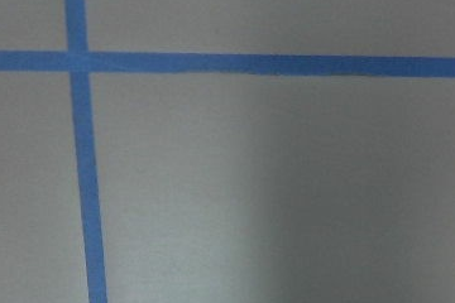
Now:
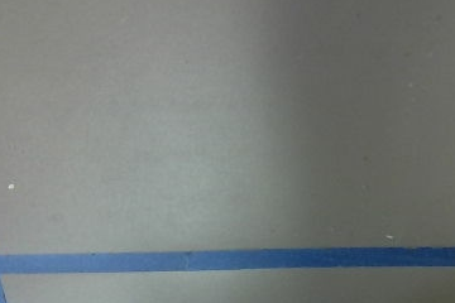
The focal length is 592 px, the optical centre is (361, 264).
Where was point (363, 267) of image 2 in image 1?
out of view
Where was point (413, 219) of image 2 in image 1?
out of view
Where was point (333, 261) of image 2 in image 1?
out of view
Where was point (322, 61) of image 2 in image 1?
out of view
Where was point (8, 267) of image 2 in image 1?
out of view
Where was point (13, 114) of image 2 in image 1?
out of view
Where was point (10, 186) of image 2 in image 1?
out of view
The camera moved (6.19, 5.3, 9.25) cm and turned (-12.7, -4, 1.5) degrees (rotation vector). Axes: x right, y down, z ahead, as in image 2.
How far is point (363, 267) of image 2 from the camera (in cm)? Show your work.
Match in image 1: out of view, so can't triangulate
Estimated depth ≈ 27.0 cm
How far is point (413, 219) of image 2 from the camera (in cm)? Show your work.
Match in image 1: out of view, so can't triangulate
Estimated depth ≈ 26.0 cm
